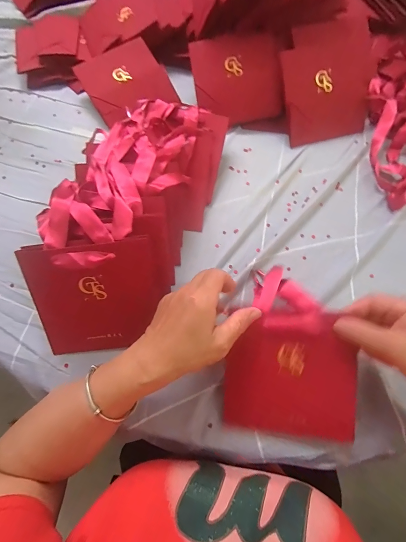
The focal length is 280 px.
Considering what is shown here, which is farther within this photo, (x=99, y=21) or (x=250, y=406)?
(x=99, y=21)

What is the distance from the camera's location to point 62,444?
10.62 inches

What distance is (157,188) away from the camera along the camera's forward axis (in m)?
0.341

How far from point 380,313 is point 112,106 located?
528mm

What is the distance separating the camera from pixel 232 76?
47.5cm

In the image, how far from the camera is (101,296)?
1.035ft

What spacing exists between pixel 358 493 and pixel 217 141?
1.523 m

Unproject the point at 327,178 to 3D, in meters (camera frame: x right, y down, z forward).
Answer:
(0.203, -0.150, 0.451)

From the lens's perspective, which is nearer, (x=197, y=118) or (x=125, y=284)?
(x=125, y=284)

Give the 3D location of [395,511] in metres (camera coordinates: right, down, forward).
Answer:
(0.726, 0.910, 1.049)

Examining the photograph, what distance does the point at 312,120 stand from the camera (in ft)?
1.534

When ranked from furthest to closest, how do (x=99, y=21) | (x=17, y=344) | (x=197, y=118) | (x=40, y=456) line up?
(x=99, y=21)
(x=197, y=118)
(x=17, y=344)
(x=40, y=456)

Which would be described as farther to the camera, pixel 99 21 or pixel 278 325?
pixel 99 21

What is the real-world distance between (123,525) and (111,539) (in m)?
0.014

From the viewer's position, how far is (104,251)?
292mm

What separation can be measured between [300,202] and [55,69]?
1.736ft

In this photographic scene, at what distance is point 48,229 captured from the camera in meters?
0.297

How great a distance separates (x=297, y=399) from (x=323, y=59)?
0.524 m

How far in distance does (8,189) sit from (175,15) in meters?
0.444

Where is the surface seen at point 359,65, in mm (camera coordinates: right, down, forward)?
(265, -348, 469)

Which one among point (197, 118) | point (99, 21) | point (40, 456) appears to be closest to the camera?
point (40, 456)

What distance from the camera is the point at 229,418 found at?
12.31 inches

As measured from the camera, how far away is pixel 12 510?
23.4 cm
